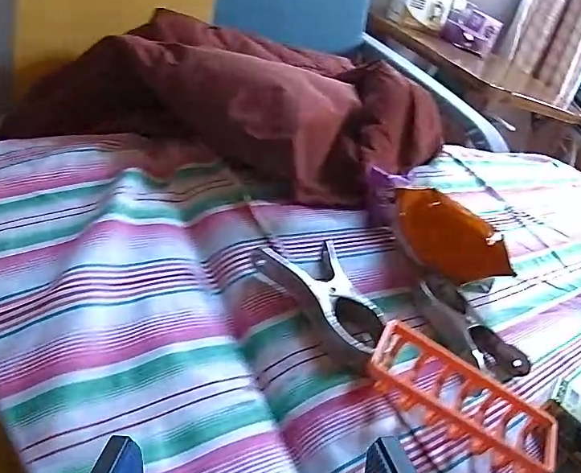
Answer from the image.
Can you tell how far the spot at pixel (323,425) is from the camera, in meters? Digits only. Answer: 0.262
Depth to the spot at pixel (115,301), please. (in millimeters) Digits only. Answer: 289
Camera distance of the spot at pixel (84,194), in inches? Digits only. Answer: 14.4
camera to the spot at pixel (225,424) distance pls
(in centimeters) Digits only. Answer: 24.5
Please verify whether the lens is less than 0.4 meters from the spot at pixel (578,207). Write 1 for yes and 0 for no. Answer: 0
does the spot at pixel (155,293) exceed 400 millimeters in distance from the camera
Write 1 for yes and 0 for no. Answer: 0
